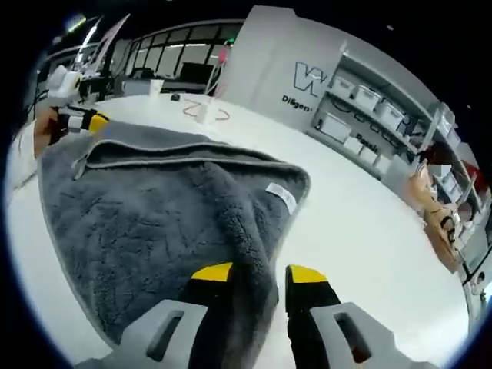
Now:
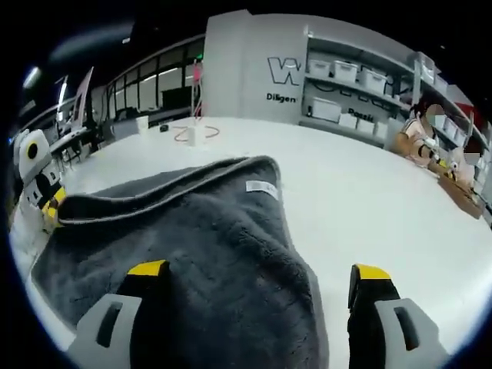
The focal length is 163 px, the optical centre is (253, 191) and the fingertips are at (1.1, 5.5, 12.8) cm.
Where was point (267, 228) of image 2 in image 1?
[262, 231]
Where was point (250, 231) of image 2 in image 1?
[243, 221]
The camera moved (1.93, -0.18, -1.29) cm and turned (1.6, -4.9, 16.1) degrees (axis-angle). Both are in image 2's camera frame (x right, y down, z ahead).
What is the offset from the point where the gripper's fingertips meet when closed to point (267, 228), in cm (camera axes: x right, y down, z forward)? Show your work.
Match in image 1: (262, 231)
Lens distortion: small
Corrected for the turn = (262, 231) rotated by (-1.6, 4.9, -16.1) degrees = (288, 230)
Parallax in x = 288 − 267 = 21 px
Pixels from centre = 288 − 253 = 35 px
Depth = (focal length × move right − pixels from centre × move ahead) / parallax = (163 × 1.93 − 35 × (-1.29)) / 21 = (314.59 − (-45.15)) / 21 = 359.74 / 21 = 17.1 cm
Right of the camera = (x − centre x) × depth / focal length = (267 − 253) × 17.1 / 163 = 1.5 cm
Down from the camera = (y − centre y) × depth / focal length = (228 − 191) × 17.1 / 163 = 3.9 cm
From the fingertips = (right, down, depth) − fingertips = (1.5, 3.9, 17.1) − (1.1, 5.5, 12.8) = (0.4, -1.6, 4.3) cm
Between the fingers? no
